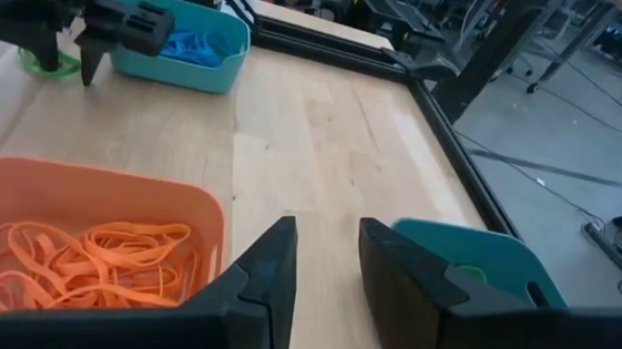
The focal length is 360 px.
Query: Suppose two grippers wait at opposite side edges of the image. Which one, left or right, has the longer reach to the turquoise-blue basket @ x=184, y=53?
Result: right
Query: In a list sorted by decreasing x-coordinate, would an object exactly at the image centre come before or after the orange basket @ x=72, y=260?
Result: before
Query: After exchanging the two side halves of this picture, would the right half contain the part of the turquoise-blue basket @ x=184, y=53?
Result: yes
